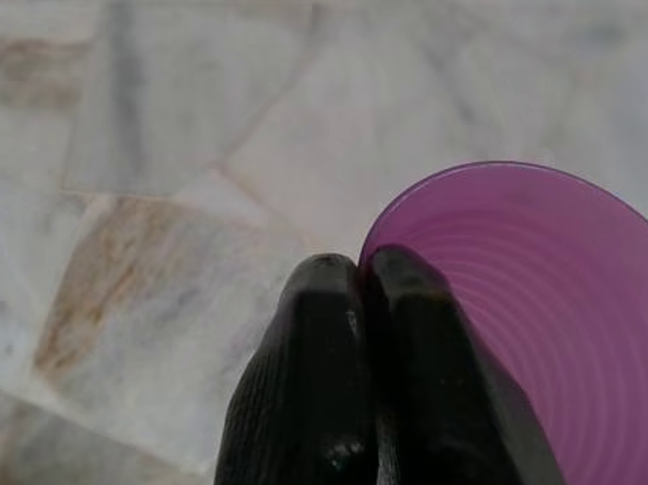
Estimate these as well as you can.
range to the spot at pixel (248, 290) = 74.1 centimetres.
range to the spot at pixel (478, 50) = 79.2 centimetres.
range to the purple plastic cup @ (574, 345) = 12.5 centimetres.
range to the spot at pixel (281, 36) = 81.9 centimetres.
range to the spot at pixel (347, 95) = 79.4 centimetres.
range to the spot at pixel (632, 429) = 11.0 centimetres.
